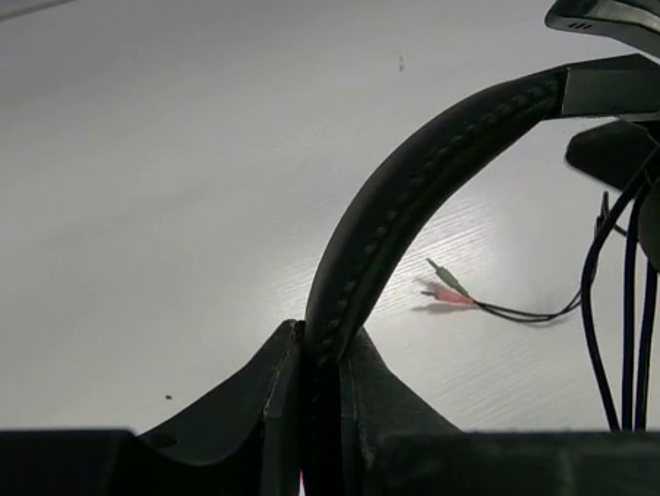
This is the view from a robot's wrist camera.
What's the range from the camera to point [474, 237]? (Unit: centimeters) 50.6
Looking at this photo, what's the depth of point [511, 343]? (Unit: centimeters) 47.2
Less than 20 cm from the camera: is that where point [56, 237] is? Nope.
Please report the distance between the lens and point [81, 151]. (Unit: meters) 0.516
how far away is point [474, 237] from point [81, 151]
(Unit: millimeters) 358
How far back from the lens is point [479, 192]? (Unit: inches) 20.5
